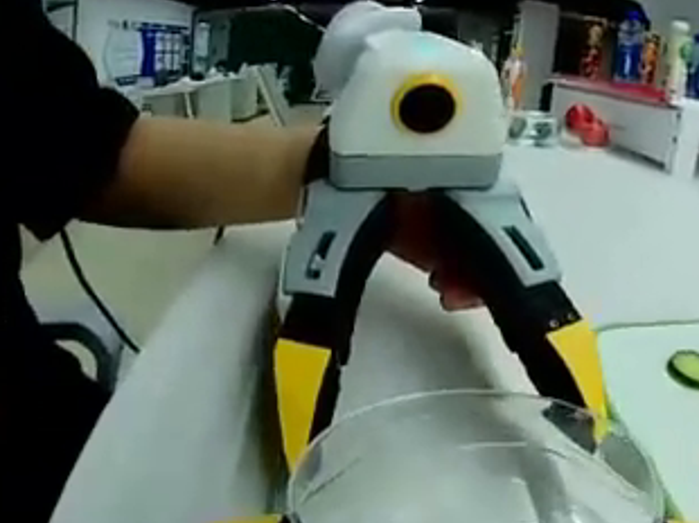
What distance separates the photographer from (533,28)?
5.738m

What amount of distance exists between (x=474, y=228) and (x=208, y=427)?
5.91 inches

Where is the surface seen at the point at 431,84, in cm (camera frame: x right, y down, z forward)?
(2.9, -6.9, 17.3)

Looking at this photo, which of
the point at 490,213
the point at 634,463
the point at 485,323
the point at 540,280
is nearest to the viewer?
the point at 634,463

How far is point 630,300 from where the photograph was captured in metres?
0.297

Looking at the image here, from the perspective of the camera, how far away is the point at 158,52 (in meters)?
6.441

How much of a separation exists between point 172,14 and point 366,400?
7.915m

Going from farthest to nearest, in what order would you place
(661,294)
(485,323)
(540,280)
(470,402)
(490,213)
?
(661,294)
(485,323)
(490,213)
(540,280)
(470,402)

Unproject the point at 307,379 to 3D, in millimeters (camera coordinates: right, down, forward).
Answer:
(-15, 39, 158)

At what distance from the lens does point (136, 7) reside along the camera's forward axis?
586.6cm

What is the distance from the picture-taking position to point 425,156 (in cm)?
19.8

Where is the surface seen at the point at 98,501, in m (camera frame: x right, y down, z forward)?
(-0.110, 0.092, 0.158)

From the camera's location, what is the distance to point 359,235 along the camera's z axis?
20.4 cm

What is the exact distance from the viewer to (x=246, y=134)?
346 millimetres

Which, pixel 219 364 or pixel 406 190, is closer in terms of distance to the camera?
pixel 406 190

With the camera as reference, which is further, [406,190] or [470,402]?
[406,190]

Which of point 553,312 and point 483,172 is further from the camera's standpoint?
point 483,172

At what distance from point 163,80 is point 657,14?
7.000 m

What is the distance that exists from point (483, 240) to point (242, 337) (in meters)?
0.151

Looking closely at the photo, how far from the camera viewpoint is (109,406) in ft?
0.700

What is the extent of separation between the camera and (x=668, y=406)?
0.601ft

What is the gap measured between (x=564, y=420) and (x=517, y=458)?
0.067 feet

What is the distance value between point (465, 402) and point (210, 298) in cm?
21.3
